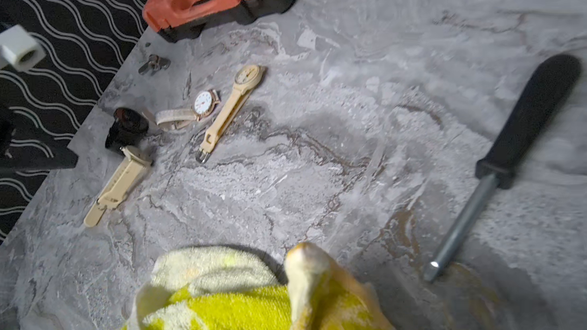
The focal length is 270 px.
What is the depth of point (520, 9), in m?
0.187
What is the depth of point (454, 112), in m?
0.181
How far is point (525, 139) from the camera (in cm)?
14.0
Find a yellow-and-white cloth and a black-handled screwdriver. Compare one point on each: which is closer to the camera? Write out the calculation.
Yellow-and-white cloth: at (223, 320), depth ≈ 17.1 cm
Black-handled screwdriver: at (529, 117), depth ≈ 14.3 cm
Depths: 14.3 < 17.1
Closer to the camera: black-handled screwdriver
